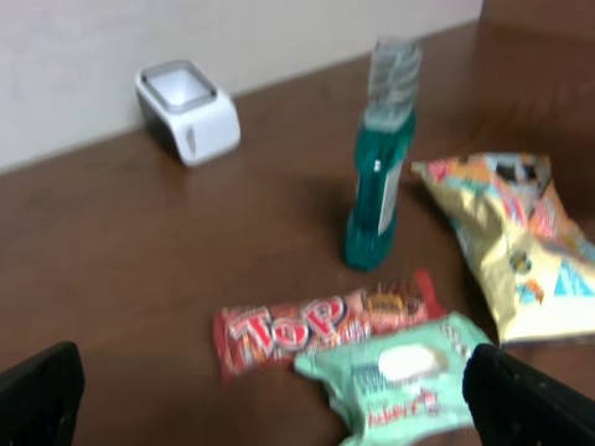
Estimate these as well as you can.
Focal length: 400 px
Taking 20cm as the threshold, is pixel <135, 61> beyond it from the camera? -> Yep.
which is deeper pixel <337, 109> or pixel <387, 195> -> Pixel <337, 109>, I'd say.
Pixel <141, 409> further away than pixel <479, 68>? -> Nope.
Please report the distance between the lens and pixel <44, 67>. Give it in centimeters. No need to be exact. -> Looks like 47cm.
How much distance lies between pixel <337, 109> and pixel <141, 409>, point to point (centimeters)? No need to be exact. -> Around 48cm, point to point.
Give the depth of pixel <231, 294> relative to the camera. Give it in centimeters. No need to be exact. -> About 33cm.
